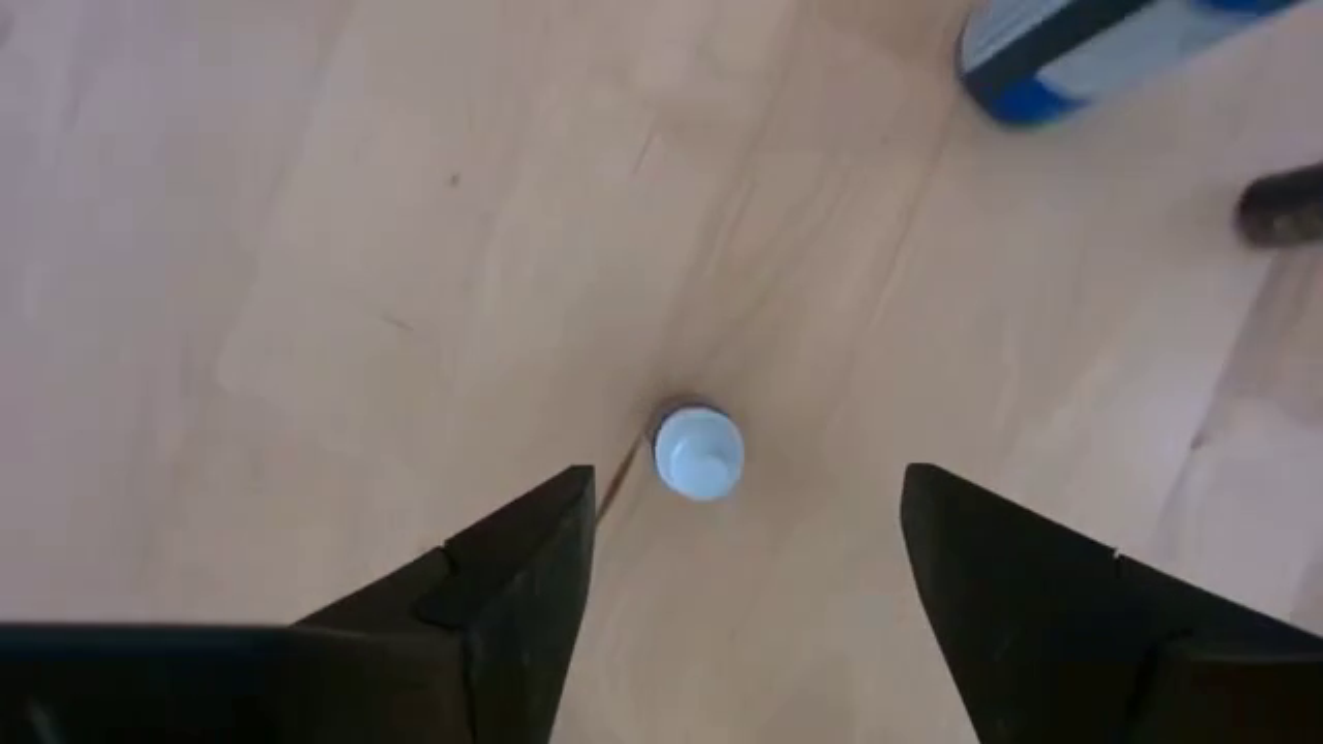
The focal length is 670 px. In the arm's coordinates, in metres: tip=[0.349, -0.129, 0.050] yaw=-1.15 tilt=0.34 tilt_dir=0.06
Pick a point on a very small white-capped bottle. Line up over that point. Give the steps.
Very small white-capped bottle: at (695, 449)
Where the gripper would land: (707, 474)
Offset right in the picture ≈ -0.002 m
Offset up in the picture ≈ 0.005 m
Picture right, in the arm's axes = (cos(yaw), sin(yaw)) = (cos(-1.15), sin(-1.15)) = (0.408, -0.913)
Picture up, in the arm's axes = (-sin(yaw), cos(yaw)) = (0.913, 0.408)
Move = offset right × picture right + offset up × picture up = -0.002 × (0.408, -0.913) + 0.005 × (0.913, 0.408) = (0.004, 0.004) m
Goal = tip + move = (0.349, -0.129) + (0.004, 0.004) = (0.353, -0.125) m
Distance to move = √(0.004² + 0.004²) = 0.006 m
Lined up before moving (within 0.02 m)? 0.006 < 0.02, so yes
